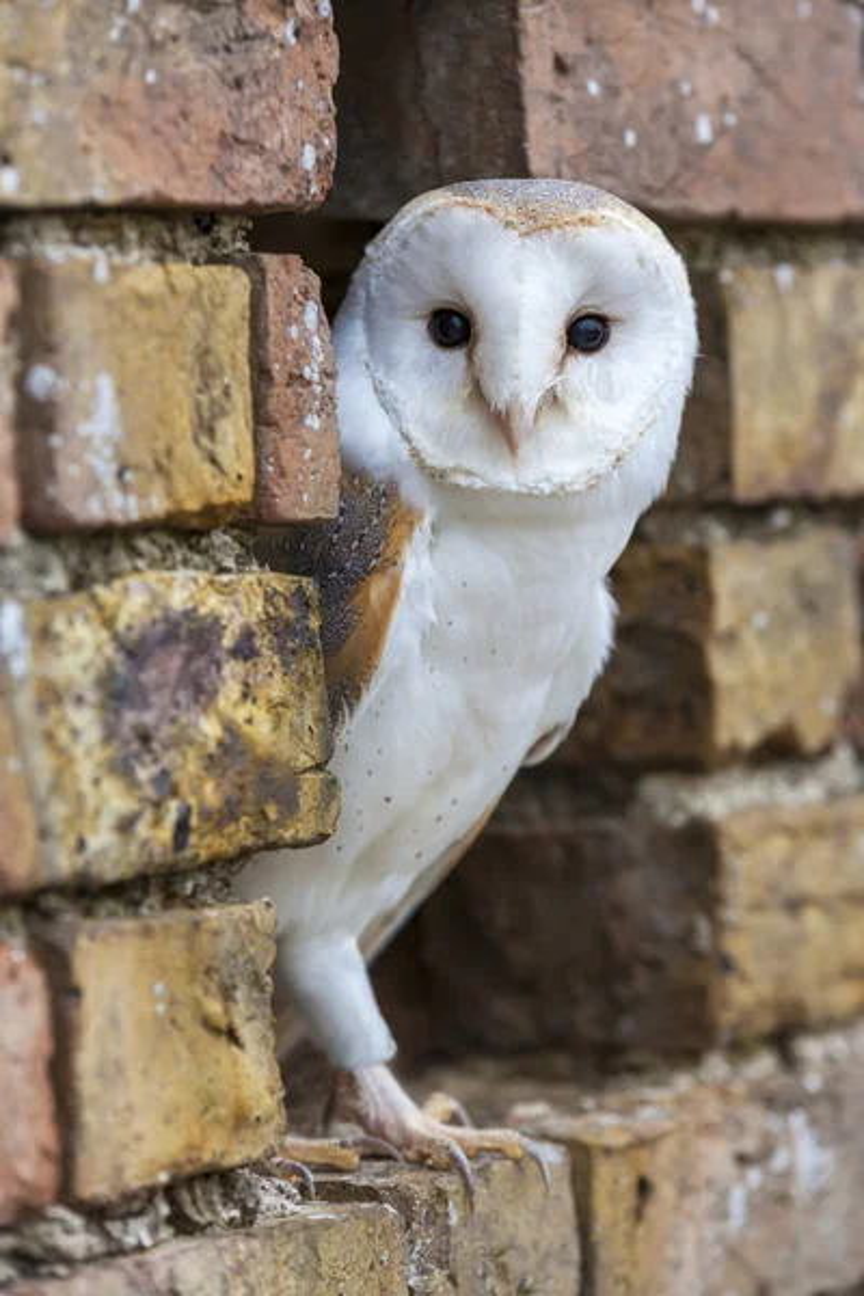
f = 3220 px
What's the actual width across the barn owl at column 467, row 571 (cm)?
9.7

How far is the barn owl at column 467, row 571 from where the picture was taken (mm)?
913

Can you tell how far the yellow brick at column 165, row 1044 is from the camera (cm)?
78.2

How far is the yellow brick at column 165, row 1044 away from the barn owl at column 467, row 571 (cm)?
19.1

